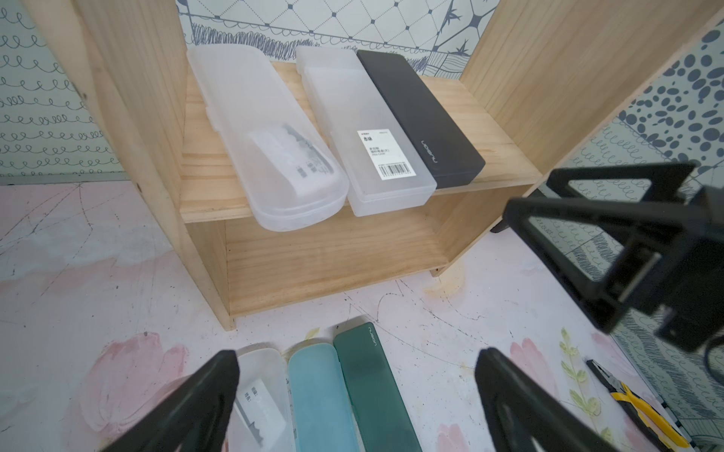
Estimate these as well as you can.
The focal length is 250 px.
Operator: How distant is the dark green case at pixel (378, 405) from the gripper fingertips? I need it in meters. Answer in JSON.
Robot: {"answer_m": 0.328}
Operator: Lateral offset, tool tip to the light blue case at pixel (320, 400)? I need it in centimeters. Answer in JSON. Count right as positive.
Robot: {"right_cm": -5.0}
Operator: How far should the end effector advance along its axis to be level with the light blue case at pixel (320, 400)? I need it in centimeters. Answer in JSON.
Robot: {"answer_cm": 14.6}
